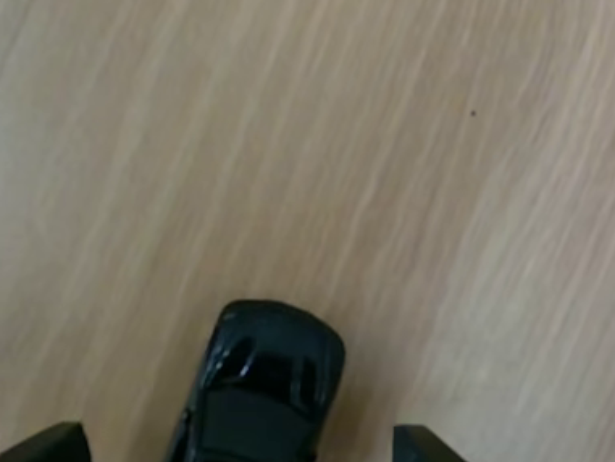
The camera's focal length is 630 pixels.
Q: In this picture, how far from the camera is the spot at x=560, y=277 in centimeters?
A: Relative to the camera, the spot at x=560, y=277 sits at a depth of 14.3 centimeters.
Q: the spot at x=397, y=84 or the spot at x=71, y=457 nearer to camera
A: From the camera's viewpoint, the closer of the spot at x=397, y=84 and the spot at x=71, y=457 is the spot at x=71, y=457.
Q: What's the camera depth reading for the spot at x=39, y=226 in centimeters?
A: Along the camera's viewing axis, the spot at x=39, y=226 is 13.5 centimeters out.
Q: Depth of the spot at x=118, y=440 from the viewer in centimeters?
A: Looking through the camera, the spot at x=118, y=440 is about 13.4 centimeters away.
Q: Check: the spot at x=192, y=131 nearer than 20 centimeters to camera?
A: yes
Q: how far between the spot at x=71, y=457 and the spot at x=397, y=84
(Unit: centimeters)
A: The distance of the spot at x=71, y=457 from the spot at x=397, y=84 is about 10.2 centimeters.
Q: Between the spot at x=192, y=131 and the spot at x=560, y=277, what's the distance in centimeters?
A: The straight-line distance between the spot at x=192, y=131 and the spot at x=560, y=277 is 9.0 centimeters.
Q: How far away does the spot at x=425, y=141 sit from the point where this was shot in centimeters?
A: The camera is separated from the spot at x=425, y=141 by 14.3 centimeters.
